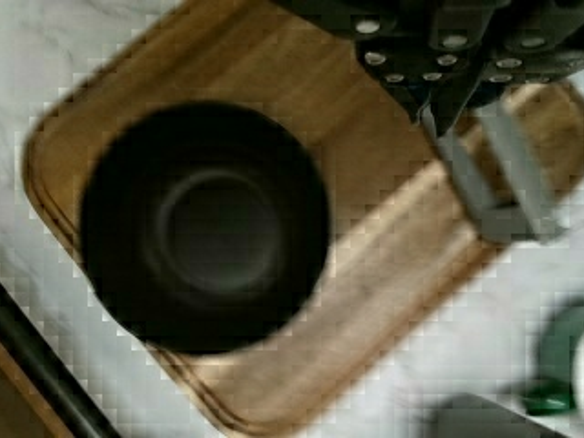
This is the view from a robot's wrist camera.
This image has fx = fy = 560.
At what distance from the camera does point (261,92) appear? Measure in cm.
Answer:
45.7 centimeters
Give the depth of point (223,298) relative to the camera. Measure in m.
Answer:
0.431 meters
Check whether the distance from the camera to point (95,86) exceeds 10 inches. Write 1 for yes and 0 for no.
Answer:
1
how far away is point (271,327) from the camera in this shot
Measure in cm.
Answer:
37.9 centimeters
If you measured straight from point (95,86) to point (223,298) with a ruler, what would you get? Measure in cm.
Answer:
19.7 centimeters
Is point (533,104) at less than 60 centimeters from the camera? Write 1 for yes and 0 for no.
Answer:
1
